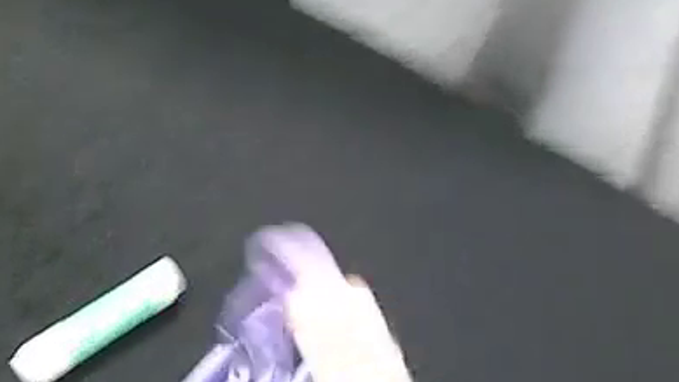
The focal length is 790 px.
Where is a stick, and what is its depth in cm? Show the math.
Pixel: (100, 327)
Edges: (18, 376), (181, 269)
Span in the image = √((181 - 18)² + (376 - 269)²) = 195 px
True span ≈ 9.6 cm
Distance from the camera = focal length × true span / span in the image = 790 × 9.6 / 195 = 38.9 cm
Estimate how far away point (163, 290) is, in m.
0.42
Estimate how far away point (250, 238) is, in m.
0.46
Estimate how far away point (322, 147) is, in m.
0.50
